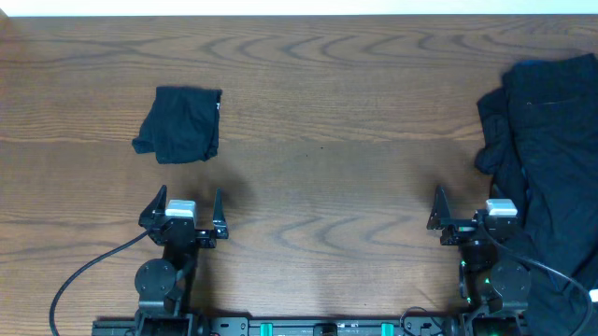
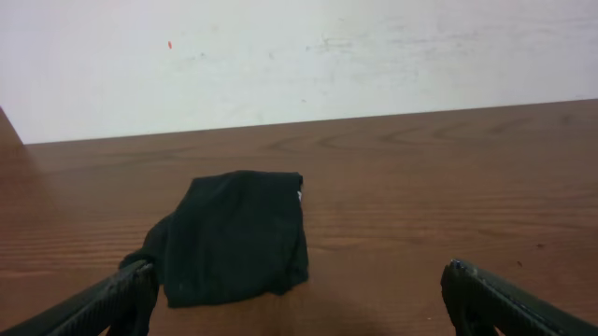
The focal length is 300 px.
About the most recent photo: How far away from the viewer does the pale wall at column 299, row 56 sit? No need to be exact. 21 inches.
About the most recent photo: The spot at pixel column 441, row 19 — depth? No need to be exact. 20 inches.
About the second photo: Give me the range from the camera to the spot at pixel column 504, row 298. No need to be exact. 3 inches.
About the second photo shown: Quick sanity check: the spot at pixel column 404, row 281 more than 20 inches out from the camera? No.
